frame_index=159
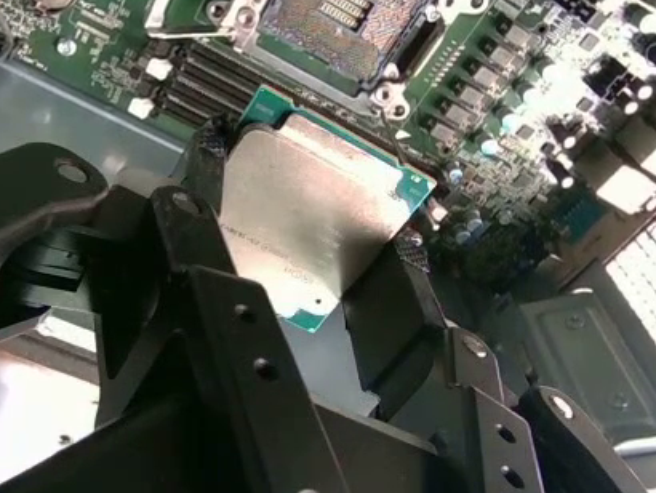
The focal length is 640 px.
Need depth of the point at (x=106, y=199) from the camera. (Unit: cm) 10.7
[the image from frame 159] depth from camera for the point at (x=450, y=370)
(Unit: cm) 11.4
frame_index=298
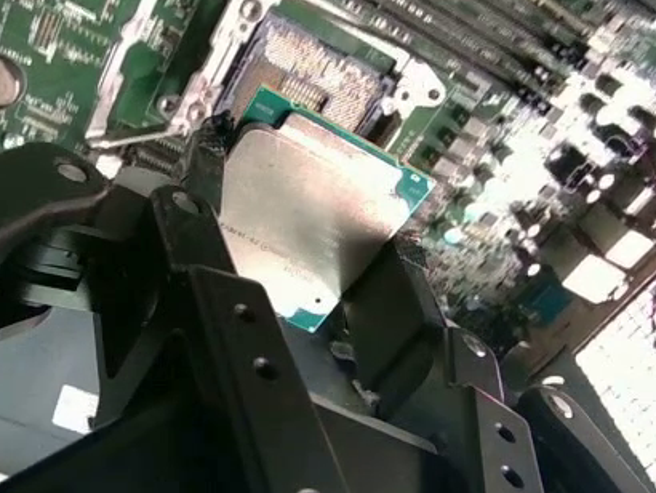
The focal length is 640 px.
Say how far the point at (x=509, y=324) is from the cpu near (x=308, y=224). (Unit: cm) 20.7
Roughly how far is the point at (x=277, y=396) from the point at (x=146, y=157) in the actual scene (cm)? 21.0
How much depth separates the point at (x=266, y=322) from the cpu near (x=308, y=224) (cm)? 6.1
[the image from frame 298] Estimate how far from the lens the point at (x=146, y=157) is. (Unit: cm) 26.5
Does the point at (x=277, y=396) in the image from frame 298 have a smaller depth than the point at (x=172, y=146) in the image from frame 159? Yes
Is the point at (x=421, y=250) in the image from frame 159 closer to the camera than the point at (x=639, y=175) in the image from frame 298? Yes
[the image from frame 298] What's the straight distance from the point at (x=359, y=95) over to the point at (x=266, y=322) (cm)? 18.9
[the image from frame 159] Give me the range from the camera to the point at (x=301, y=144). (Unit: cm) 14.8
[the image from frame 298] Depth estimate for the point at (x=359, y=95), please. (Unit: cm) 26.2
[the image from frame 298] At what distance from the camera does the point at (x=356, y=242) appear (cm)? 15.3
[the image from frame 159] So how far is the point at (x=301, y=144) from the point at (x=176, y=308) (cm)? 6.9
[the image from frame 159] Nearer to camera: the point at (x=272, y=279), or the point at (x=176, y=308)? point at (x=176, y=308)
